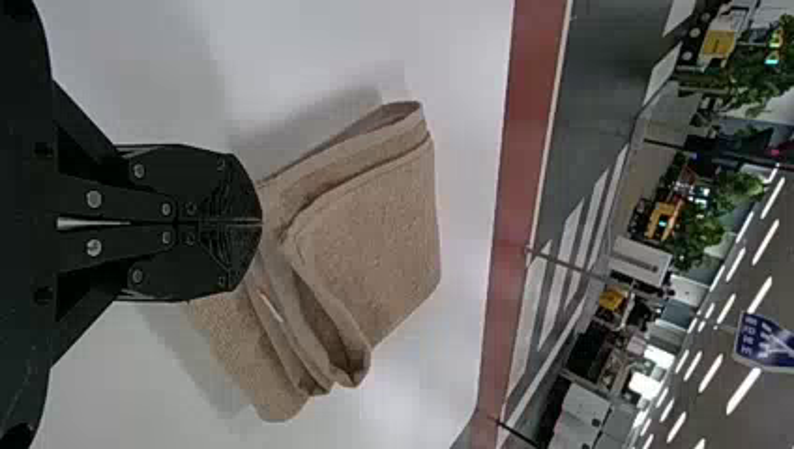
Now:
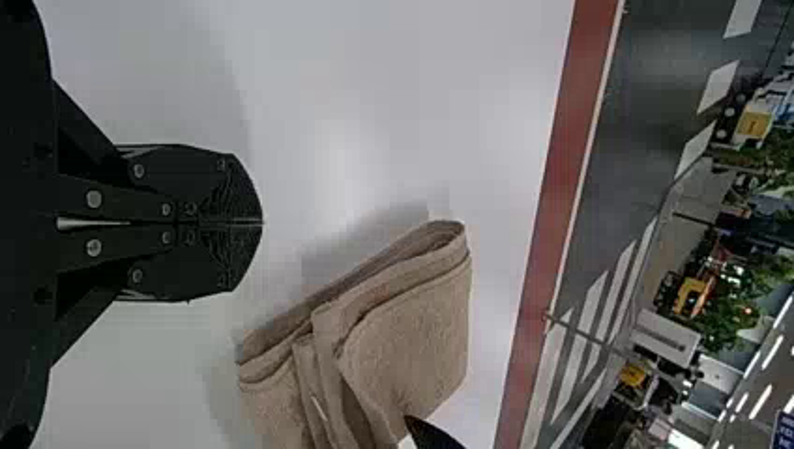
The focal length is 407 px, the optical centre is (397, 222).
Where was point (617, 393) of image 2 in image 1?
[597, 318]
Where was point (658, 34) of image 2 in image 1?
out of view
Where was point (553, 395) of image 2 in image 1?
[538, 325]
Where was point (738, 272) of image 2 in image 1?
[705, 193]
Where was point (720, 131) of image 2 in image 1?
[685, 53]
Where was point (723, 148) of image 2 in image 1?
[689, 71]
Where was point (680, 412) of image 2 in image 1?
[654, 329]
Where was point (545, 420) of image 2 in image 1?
[532, 347]
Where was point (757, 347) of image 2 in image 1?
[722, 261]
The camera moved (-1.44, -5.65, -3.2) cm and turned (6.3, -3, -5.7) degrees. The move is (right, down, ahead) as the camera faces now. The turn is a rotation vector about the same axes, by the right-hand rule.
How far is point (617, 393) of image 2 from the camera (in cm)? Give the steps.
Match in image 1: (597, 318)
Lens distortion: small
With the camera's turn undone = (597, 318) rotated by (-6.3, 3, 5.7) degrees = (618, 392)
Parallax in x = 618 − 617 = 1 px, too small to triangulate
Estimated depth ≈ 771.6 cm
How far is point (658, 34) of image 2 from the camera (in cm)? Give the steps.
Match in image 1: out of view, so can't triangulate
Estimated depth ≈ 315.1 cm
